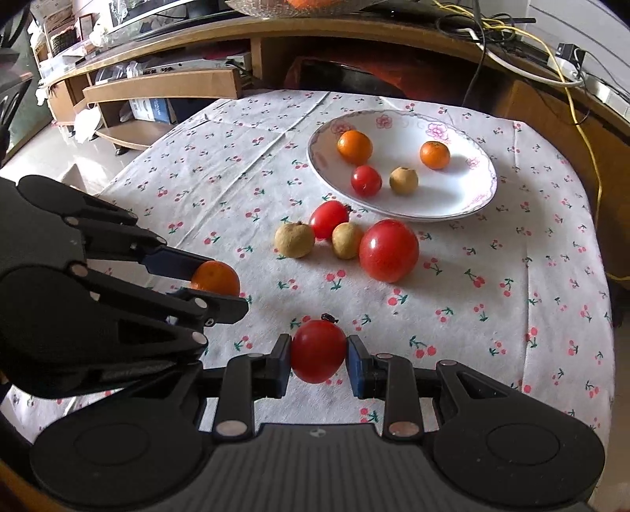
- closest to lens, the small red tomato at pixel [318, 350] or pixel [354, 253]: small red tomato at pixel [318, 350]
- point-to-point distance the large red tomato at pixel [388, 251]–the smaller red tomato at pixel [328, 219] (meters): 0.058
- closer to viewer the white floral plate at pixel [465, 193] vs the large red tomato at pixel [388, 251]: large red tomato
- excess range of the smaller red tomato at pixel [328, 219] relative to pixel [105, 217] (meters): 0.089
- true distance the white floral plate at pixel [465, 193] to the small red tomato at pixel [318, 350] (meters): 0.212
- distance between pixel [526, 408] and pixel [427, 183] (meters): 0.247
- pixel [300, 152] distance to camera (meters): 0.310
